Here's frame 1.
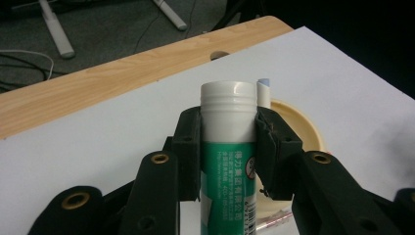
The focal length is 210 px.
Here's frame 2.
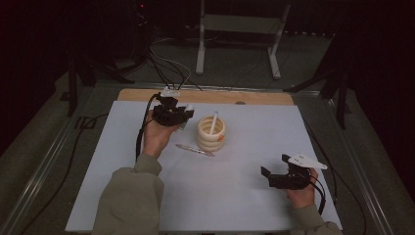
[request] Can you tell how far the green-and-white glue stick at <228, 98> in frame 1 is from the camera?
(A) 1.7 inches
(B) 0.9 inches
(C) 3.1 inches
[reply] (C)
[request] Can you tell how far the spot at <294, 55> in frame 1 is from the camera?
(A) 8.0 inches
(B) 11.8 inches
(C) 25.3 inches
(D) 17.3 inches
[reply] (D)
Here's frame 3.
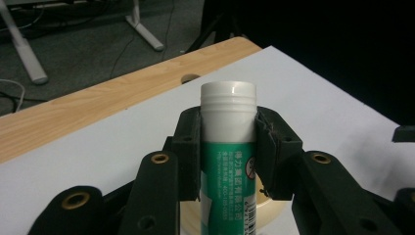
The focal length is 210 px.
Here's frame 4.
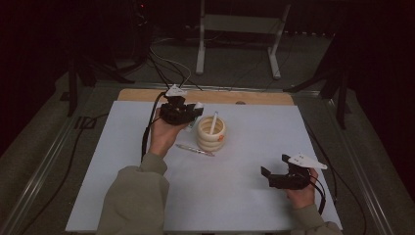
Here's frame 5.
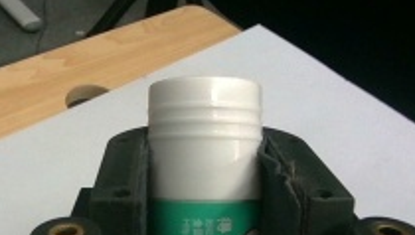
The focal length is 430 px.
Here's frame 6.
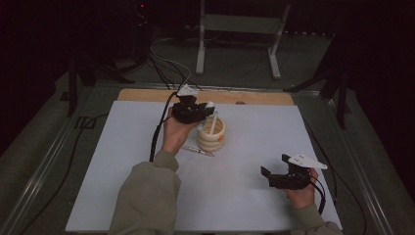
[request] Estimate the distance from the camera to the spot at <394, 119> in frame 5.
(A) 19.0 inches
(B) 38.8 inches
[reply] (A)
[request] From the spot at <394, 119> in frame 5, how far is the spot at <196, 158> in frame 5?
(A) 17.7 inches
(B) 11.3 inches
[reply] (A)
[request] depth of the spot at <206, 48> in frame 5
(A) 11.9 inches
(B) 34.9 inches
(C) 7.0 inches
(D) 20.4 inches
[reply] (D)
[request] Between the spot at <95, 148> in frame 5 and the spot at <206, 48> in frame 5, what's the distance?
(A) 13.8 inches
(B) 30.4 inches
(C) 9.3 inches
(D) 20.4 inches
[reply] (C)
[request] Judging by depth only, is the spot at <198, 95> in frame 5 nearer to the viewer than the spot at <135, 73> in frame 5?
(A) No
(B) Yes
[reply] (B)
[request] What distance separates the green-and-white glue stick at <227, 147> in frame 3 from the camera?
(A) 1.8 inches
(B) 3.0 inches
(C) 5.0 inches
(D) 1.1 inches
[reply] (B)
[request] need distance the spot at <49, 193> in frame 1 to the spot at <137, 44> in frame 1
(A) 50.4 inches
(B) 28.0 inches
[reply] (A)
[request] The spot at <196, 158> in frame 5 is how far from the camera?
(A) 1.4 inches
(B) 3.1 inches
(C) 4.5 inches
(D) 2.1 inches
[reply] (B)
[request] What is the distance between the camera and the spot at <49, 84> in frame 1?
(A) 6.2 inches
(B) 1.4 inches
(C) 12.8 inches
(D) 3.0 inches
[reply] (C)
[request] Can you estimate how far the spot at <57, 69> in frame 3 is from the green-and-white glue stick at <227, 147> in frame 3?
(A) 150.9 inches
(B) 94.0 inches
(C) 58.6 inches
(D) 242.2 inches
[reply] (C)
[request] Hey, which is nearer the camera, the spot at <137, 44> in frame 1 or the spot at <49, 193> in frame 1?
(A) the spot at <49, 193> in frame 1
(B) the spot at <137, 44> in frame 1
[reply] (A)
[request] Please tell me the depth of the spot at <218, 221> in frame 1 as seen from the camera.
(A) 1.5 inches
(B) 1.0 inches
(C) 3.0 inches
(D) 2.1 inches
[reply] (C)
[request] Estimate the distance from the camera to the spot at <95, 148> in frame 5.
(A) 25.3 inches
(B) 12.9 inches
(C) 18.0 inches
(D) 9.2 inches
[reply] (B)
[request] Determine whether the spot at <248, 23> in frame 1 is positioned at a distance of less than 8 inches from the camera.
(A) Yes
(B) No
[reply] (B)
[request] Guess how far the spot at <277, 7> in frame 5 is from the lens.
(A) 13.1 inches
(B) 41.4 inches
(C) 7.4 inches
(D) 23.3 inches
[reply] (B)
